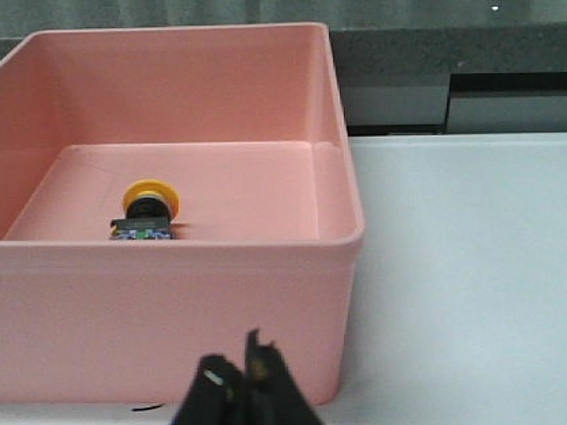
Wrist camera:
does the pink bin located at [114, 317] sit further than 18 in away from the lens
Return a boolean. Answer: False
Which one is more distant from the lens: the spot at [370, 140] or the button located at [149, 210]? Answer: spot at [370, 140]
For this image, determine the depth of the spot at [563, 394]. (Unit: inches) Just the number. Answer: 13.3
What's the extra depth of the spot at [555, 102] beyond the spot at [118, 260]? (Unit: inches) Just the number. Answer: 12.8
